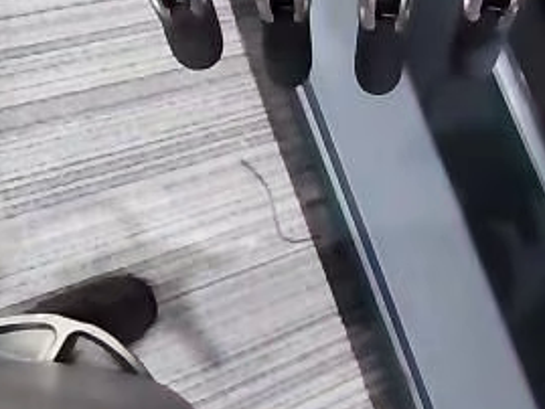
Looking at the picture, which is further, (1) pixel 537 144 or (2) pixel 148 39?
(2) pixel 148 39

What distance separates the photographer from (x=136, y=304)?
0.585 meters

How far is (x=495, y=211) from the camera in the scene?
54.7 centimetres

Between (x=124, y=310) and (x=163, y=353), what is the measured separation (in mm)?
56

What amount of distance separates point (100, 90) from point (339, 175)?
0.840 feet

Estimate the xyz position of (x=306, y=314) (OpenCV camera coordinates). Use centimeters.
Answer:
(3.7, 11.4, 63.2)

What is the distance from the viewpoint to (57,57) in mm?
621

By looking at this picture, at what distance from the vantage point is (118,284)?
1.949ft

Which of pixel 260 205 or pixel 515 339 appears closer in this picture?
pixel 515 339

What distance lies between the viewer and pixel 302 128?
0.545 metres

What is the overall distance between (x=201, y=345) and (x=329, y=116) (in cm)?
25.2

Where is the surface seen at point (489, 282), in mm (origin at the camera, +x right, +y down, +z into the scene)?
(195, 70, 533)

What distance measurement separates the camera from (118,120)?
2.043 ft

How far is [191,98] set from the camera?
64.2 cm

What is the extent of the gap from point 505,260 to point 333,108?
8.20 inches

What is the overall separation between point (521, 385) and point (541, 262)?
0.115 metres

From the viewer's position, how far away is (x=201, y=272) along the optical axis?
61.5 cm

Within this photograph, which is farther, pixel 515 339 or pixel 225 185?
pixel 225 185

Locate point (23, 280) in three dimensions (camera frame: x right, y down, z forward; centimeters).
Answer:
(-21.7, 6.8, 58.2)

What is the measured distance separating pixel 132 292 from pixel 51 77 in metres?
0.215

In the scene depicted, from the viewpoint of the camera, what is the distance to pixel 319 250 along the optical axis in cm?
64.5
